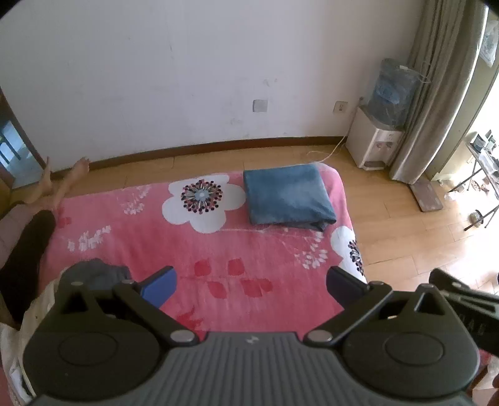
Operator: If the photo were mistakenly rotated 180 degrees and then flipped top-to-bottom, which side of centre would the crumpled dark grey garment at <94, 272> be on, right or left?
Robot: Right.
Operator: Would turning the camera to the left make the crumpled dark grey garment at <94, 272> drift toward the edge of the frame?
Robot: No.
